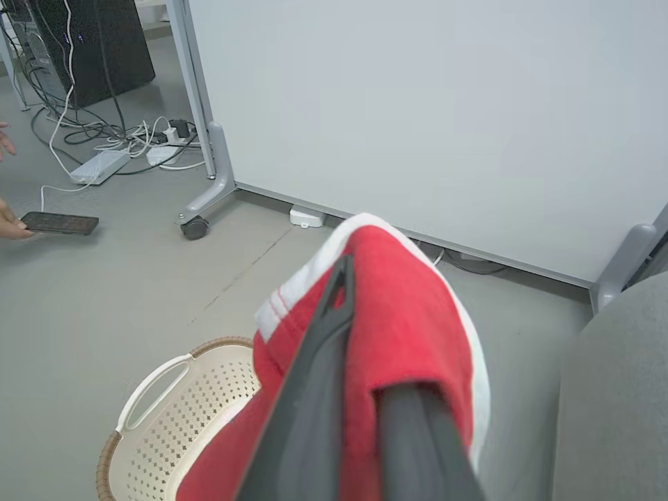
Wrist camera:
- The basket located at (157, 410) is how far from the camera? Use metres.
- It's roughly 0.441 metres from the lens.
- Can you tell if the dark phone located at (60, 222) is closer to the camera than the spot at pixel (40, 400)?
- nope
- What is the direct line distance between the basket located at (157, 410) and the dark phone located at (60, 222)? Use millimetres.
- Approximately 672 millimetres.
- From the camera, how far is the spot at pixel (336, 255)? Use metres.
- Roughly 0.097 metres from the viewpoint.
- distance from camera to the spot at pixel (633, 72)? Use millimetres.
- Around 431 millimetres.
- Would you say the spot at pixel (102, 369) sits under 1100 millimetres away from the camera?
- yep
